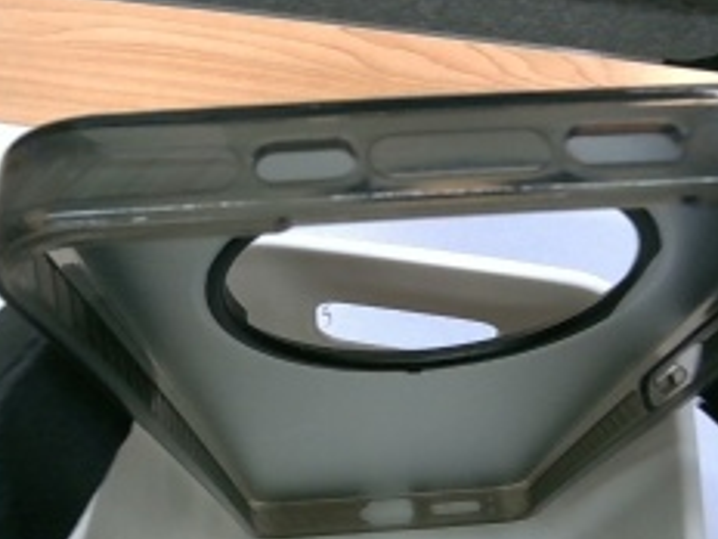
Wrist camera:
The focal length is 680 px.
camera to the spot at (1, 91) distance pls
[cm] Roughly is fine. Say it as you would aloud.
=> thirty centimetres
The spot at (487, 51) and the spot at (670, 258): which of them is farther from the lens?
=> the spot at (487, 51)
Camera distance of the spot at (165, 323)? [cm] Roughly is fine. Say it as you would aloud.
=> seven centimetres
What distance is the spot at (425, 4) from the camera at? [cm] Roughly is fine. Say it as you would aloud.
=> one hundred twenty-two centimetres
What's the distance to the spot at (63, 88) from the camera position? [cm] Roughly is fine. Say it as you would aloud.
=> thirty centimetres
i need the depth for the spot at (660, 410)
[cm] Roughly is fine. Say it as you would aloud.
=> nine centimetres
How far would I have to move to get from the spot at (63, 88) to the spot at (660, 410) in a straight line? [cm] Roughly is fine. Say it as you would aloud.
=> twenty-nine centimetres
